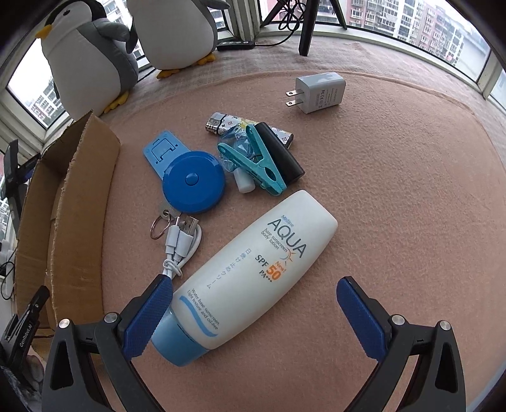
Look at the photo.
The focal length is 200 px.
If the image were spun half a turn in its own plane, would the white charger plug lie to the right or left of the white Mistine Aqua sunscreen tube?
Left.
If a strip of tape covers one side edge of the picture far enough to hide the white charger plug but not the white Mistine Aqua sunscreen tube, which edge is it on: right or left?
Right.
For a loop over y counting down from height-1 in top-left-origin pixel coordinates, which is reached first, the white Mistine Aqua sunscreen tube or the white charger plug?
The white Mistine Aqua sunscreen tube.
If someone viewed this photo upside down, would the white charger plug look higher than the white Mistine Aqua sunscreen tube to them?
No.
